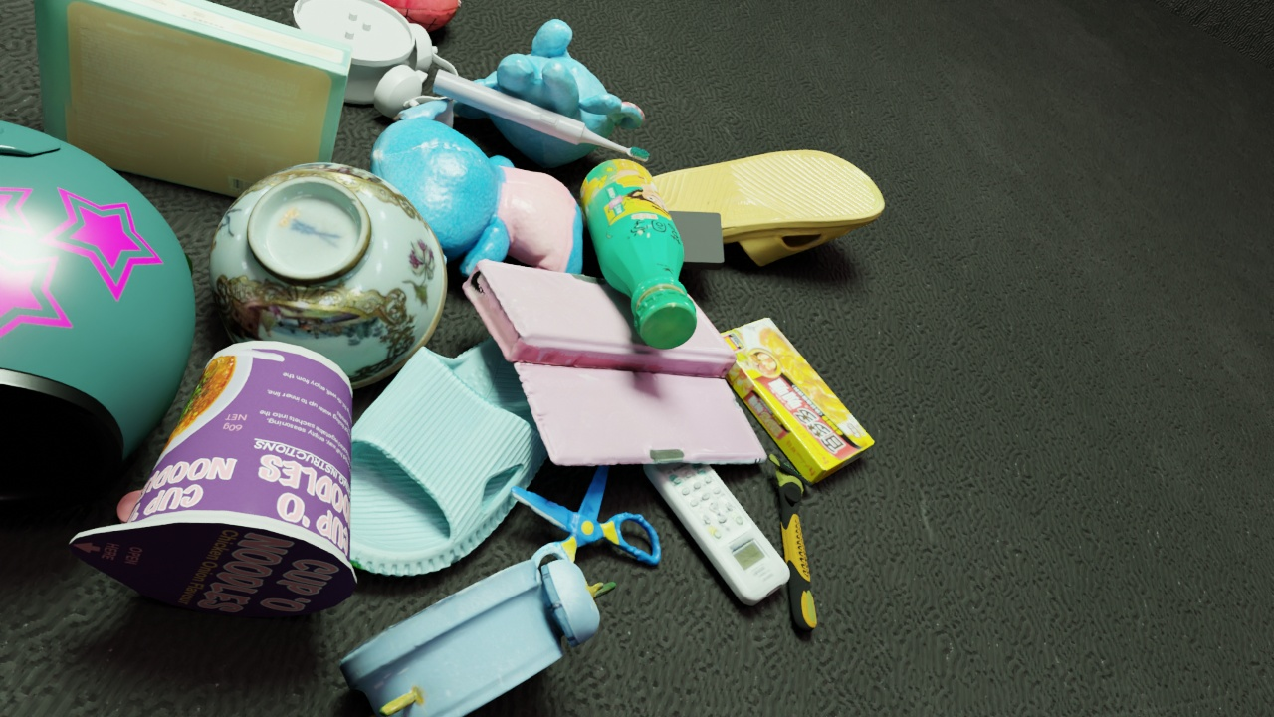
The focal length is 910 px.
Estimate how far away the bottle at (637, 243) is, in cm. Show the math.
Opposite edges: (609, 160), (672, 348)
Actual span ≈ 15.7 cm
Span in the image = √((672 − 609)² + (348 − 160)²) = 198 px
Depth = focal length × actual span ÷ span in the image = 910 × 15.7 ÷ 198 = 72.2 cm
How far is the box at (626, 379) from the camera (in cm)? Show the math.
Opposite edges: (464, 284), (763, 459)
Actual span ≈ 26.6 cm
Span in the image = √((763 − 464)² + (459 − 284)²) = 346 px
Depth = focal length × actual span ÷ span in the image = 910 × 26.6 ÷ 346 = 70.0 cm
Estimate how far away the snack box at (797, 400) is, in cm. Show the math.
Opposite edges: (727, 330), (842, 465)
Actual span ≈ 15.6 cm
Span in the image = √((842 − 727)² + (465 − 330)²) = 177 px
Depth = focal length × actual span ÷ span in the image = 910 × 15.6 ÷ 177 = 80.2 cm
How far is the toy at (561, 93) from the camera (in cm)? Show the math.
Opposite edges: (459, 115), (567, 23)
Actual span ≈ 12.9 cm
Span in the image = √((567 − 459)² + (115 − 23)²) = 142 px
Depth = focal length × actual span ÷ span in the image = 910 × 12.9 ÷ 142 = 82.7 cm
